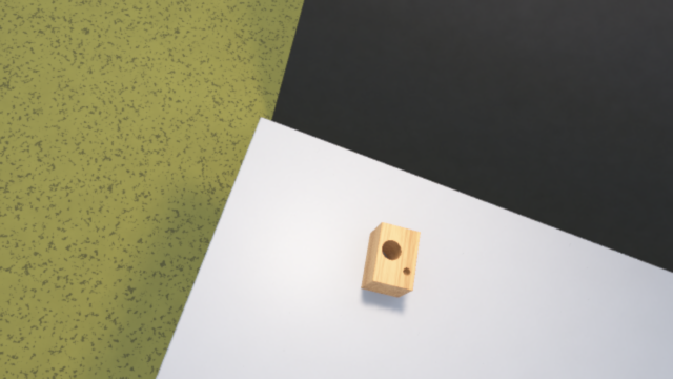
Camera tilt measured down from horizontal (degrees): 65 degrees
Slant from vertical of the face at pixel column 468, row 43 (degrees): 0 degrees
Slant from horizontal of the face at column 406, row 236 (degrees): 0 degrees
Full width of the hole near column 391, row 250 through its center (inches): 1.4 inches
